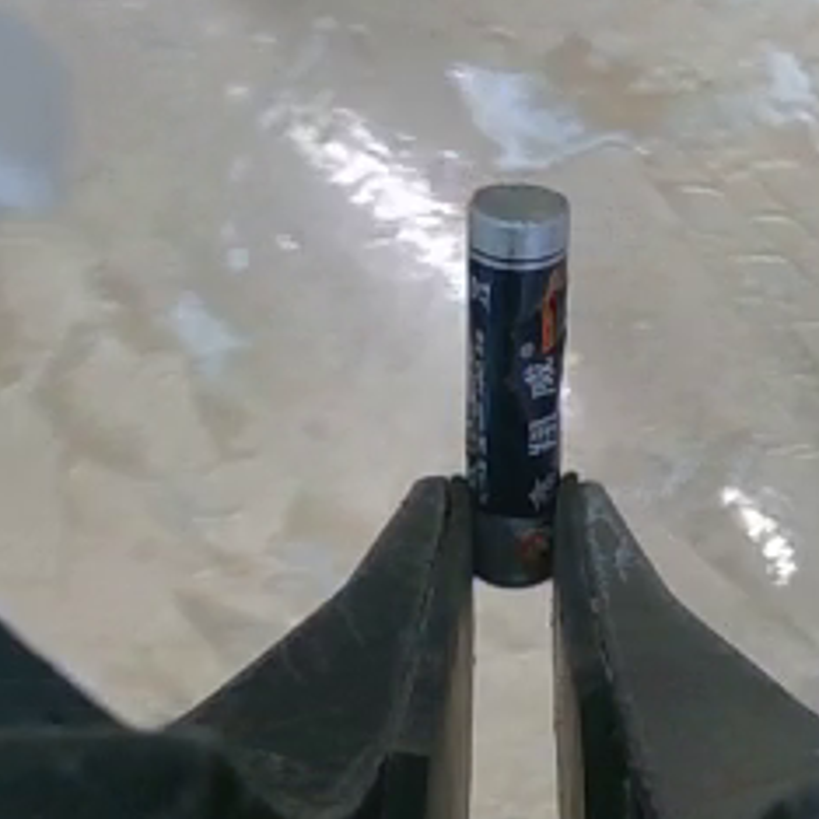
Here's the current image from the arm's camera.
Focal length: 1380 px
Q: How long is it, the battery at (519,222)?
(A) 2.5 centimeters
(B) 4.0 centimeters
A: B
